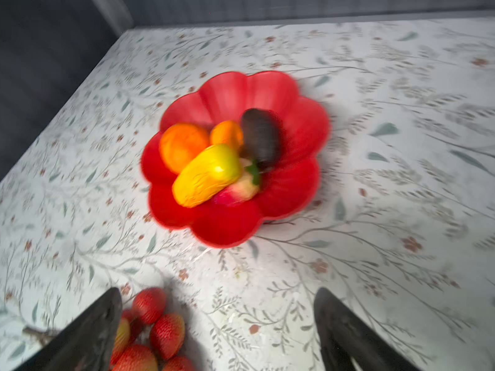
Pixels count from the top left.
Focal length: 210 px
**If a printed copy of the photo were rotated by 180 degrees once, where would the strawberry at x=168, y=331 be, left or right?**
right

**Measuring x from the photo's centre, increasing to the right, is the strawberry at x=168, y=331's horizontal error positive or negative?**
negative

